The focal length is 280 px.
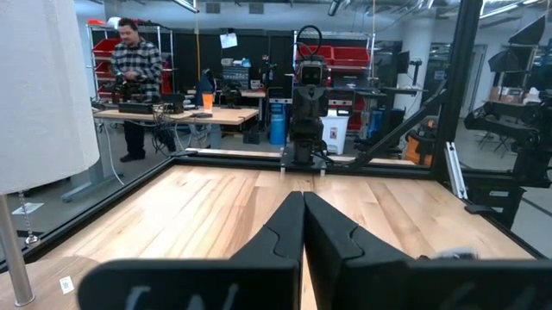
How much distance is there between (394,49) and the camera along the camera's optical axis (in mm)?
4159

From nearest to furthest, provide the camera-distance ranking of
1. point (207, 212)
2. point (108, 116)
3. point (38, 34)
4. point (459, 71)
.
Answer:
point (38, 34) → point (207, 212) → point (459, 71) → point (108, 116)

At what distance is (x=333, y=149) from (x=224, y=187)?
3501 millimetres

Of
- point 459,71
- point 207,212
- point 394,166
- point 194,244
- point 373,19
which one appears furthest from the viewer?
point 373,19

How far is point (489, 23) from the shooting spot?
4.091 meters

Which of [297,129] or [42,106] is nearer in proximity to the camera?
[42,106]

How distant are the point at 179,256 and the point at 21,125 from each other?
259 millimetres

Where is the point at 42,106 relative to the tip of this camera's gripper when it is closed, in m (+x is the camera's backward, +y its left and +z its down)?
(-0.091, 0.181, -0.056)

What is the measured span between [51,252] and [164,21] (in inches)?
195.10

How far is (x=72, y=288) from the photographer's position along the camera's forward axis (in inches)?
11.19

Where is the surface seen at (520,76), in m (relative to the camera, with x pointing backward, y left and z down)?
(-3.751, -3.289, -1.105)

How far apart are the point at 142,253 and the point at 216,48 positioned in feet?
14.962

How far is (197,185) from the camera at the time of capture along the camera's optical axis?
64.0 cm

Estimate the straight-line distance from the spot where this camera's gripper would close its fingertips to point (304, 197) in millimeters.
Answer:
13

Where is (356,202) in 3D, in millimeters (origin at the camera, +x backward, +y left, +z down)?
(-584, -164, 95)

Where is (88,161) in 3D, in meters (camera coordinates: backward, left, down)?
(-0.240, 0.164, 0.003)

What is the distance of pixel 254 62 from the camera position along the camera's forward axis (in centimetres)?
438.6

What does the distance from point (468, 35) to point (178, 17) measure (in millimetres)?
4789

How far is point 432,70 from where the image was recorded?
3.948 metres

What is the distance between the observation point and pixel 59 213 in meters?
2.104

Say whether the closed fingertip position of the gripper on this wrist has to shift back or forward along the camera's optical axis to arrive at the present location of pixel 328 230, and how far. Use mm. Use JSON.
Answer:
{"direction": "back", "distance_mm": 37}

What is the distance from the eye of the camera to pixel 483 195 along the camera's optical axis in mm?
714

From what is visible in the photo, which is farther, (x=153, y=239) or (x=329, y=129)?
(x=329, y=129)

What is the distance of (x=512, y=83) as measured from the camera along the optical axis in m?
3.831

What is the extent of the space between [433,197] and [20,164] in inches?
27.08

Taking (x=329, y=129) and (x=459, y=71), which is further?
(x=329, y=129)

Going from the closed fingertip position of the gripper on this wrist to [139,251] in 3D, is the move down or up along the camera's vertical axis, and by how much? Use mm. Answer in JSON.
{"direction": "down", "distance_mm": 116}
